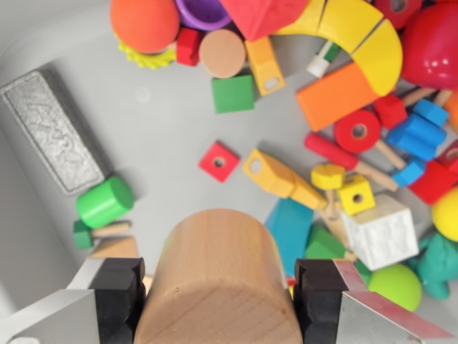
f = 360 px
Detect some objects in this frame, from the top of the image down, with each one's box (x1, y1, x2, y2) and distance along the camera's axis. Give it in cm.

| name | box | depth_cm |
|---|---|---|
| orange ball | [110, 0, 180, 54] | 31.6 |
| yellow arch | [276, 0, 402, 96] | 33.0 |
| red square block | [176, 27, 203, 66] | 34.2 |
| orange rectangular block | [296, 63, 379, 132] | 37.1 |
| green rectangular block | [212, 75, 254, 113] | 36.3 |
| red square block | [373, 94, 407, 130] | 36.7 |
| blue toy block | [413, 100, 449, 127] | 37.1 |
| blue toy block | [387, 114, 447, 161] | 37.2 |
| red square block | [199, 141, 240, 182] | 41.6 |
| blue toy block | [391, 158, 427, 187] | 38.3 |
| red square block | [409, 160, 458, 205] | 39.3 |
| green cylinder block | [77, 177, 134, 229] | 38.6 |
| white cube | [342, 194, 419, 270] | 38.4 |
| blue toy block | [265, 199, 313, 276] | 41.1 |
| green rectangular block | [305, 224, 346, 259] | 40.7 |
| lime green ball | [368, 264, 422, 312] | 41.3 |

